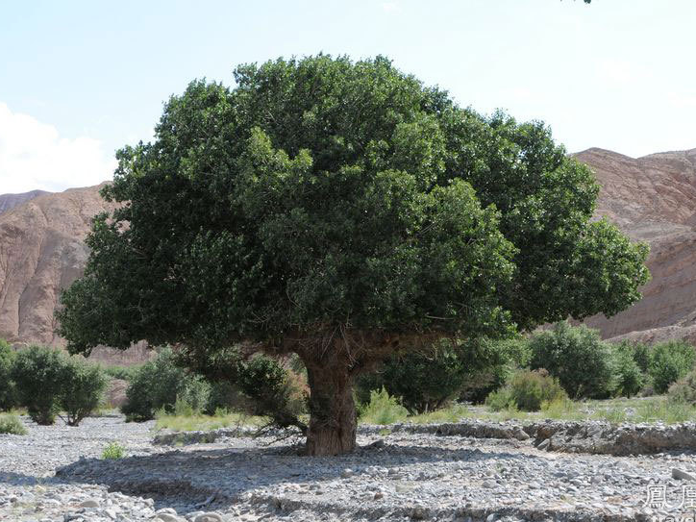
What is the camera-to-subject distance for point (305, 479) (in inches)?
472

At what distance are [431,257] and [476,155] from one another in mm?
3235

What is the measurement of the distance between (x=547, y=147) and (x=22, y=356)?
31.7m

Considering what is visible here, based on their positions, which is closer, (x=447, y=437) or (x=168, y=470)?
(x=168, y=470)

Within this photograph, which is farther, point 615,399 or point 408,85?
point 615,399

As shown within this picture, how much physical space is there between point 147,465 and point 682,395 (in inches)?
593

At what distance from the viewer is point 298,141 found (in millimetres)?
13756

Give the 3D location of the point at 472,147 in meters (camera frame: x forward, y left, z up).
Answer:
(14.13, -2.34, 2.13)

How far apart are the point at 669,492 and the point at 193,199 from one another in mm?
9203

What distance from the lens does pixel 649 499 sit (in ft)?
28.1

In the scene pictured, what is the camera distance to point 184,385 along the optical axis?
1627 inches

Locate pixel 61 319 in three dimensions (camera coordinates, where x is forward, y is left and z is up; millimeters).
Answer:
(14239, 5327, -1088)

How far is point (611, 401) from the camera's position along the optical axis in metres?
33.7

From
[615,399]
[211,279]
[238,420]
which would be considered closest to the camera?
[211,279]

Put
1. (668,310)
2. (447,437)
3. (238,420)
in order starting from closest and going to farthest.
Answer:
1. (447,437)
2. (238,420)
3. (668,310)

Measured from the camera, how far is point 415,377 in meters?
29.9

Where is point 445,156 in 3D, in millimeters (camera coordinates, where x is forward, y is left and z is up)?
(13901, -1800, 1934)

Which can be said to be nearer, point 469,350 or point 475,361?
point 469,350

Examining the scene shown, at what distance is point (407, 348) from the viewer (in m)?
15.2

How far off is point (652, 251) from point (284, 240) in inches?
2663

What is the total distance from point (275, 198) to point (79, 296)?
163 inches

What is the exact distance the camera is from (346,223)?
12.3 meters

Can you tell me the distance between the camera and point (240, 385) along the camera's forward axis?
15762mm
